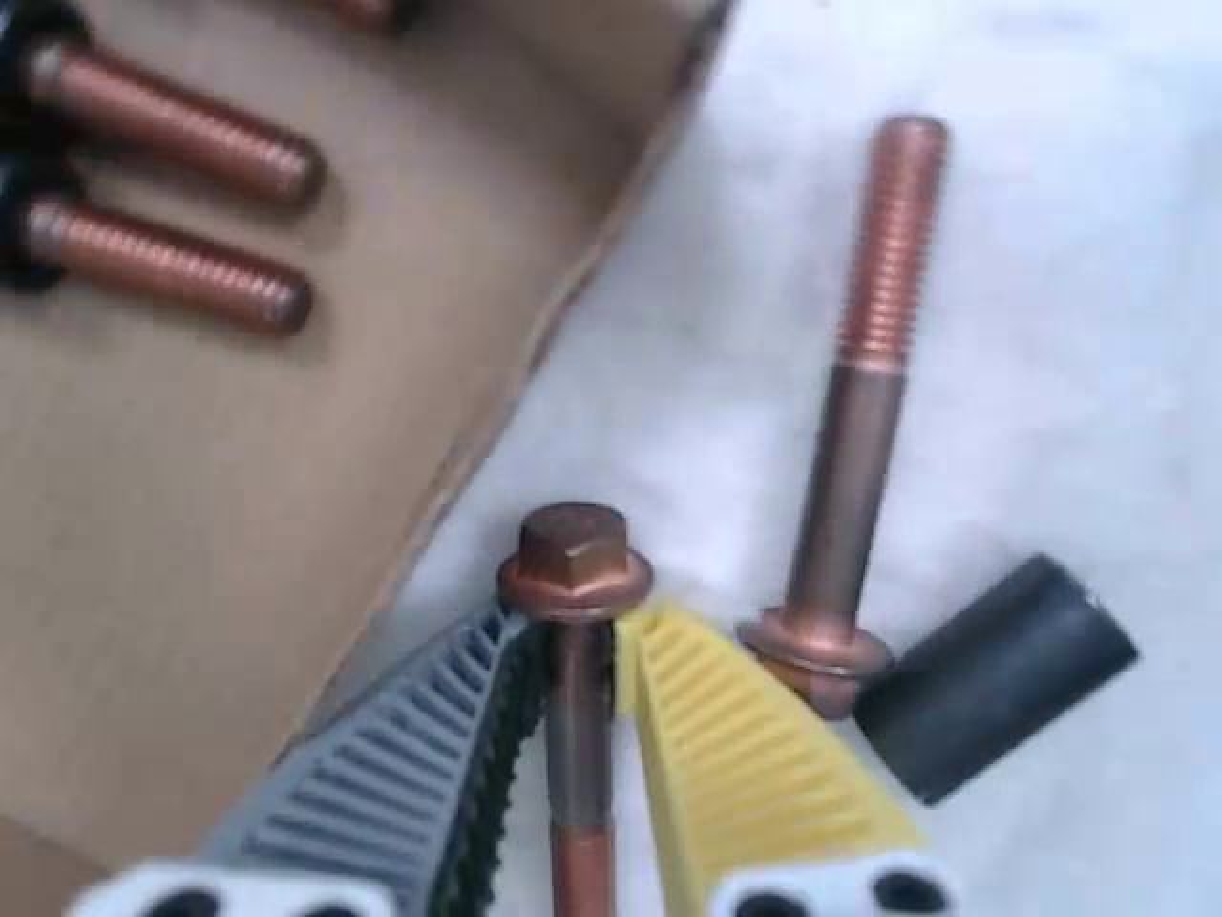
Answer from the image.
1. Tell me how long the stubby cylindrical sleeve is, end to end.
approx. 4.1 cm
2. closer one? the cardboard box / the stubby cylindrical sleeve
the stubby cylindrical sleeve
